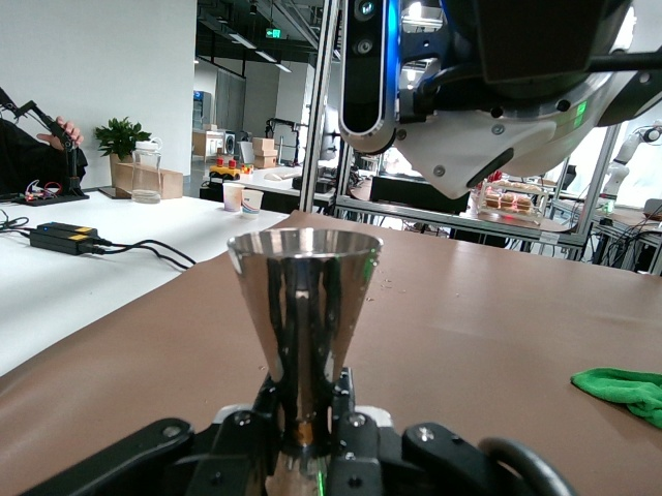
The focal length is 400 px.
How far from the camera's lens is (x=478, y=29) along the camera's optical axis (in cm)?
14.1

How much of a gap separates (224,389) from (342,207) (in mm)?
1614

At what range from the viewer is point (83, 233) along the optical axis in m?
0.82

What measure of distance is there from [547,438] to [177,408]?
0.39 m

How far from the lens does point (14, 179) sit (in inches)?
47.56

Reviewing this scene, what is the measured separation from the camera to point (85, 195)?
126.2 cm

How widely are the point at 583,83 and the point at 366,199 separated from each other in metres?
1.83

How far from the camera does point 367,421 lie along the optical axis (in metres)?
0.12

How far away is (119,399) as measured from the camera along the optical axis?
1.285 ft

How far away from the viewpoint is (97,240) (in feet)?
2.69

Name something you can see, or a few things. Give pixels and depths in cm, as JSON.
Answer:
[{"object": "silver cup", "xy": [304, 310], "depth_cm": 11.0}]

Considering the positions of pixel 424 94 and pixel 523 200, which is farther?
pixel 523 200

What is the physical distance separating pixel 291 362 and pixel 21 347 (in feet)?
1.62

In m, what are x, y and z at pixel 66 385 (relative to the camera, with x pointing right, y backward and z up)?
(-0.265, -0.394, -0.133)

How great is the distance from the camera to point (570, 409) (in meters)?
0.48

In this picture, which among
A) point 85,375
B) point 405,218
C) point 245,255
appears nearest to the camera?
point 245,255

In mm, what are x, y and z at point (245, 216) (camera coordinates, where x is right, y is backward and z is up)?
(-288, -1307, 117)

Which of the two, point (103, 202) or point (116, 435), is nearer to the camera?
point (116, 435)
